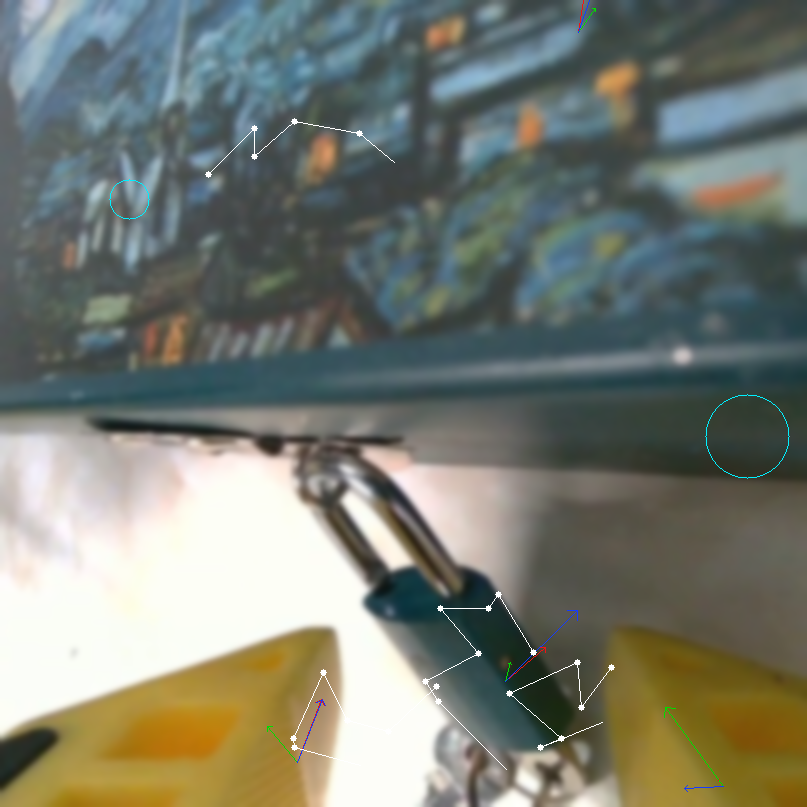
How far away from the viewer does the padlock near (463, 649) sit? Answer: 8.2 cm
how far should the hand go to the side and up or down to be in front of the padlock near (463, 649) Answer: Left 0.1 cm, up 1.0 cm
